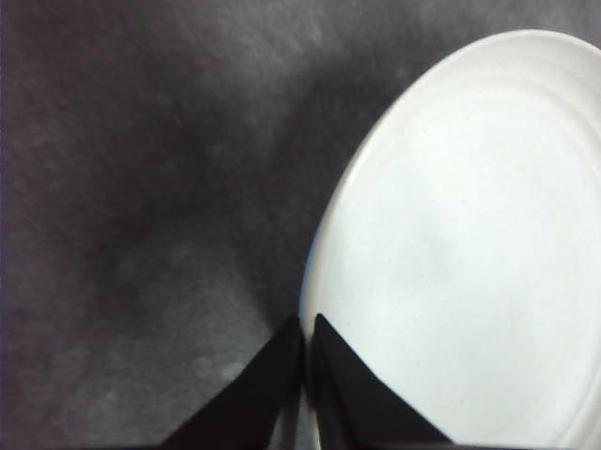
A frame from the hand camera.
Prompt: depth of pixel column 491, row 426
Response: It's roughly 17.3 centimeters from the lens.

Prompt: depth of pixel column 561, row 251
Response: It's roughly 18.6 centimeters from the lens.

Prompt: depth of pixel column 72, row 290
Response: It's roughly 15.8 centimeters from the lens.

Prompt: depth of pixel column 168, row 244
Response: It's roughly 16.9 centimeters from the lens.

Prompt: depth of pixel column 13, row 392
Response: It's roughly 14.9 centimeters from the lens.

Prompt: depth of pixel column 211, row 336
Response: It's roughly 17.0 centimeters from the lens.

